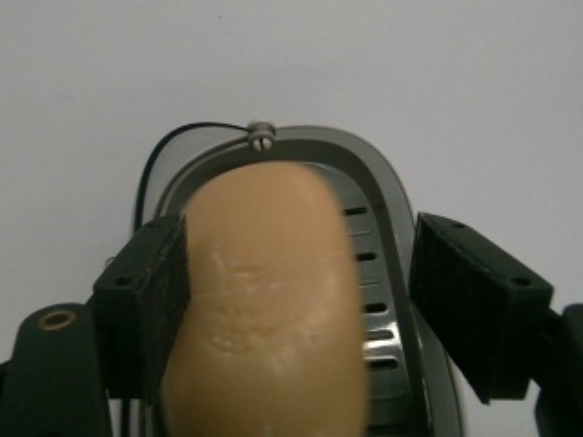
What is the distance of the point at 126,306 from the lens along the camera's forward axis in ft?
0.211

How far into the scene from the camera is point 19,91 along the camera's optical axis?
0.182 metres

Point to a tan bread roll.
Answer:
(265, 301)

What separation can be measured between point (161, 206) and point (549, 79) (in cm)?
23.8

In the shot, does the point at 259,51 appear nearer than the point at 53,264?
No

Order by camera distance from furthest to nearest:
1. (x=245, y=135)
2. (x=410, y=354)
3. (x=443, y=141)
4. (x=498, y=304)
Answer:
(x=443, y=141), (x=245, y=135), (x=410, y=354), (x=498, y=304)

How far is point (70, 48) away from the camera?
0.650 feet

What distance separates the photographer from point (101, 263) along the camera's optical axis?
154 mm

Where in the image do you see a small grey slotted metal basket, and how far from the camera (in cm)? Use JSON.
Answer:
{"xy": [381, 195], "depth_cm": 12.8}

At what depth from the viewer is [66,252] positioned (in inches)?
6.05

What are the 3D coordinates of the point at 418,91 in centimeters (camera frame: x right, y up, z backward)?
(6.9, 6.9, -22.2)

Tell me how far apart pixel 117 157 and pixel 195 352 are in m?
0.127

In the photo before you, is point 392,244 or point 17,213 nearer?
point 392,244

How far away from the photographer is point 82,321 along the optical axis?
2.45 inches

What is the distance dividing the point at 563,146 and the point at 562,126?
14 millimetres

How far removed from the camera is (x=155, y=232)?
3.36 inches

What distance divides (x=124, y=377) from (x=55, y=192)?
12.7 centimetres

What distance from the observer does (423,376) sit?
0.100 meters

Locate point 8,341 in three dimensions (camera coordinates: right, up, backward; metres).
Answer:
(-0.104, -0.045, -0.136)
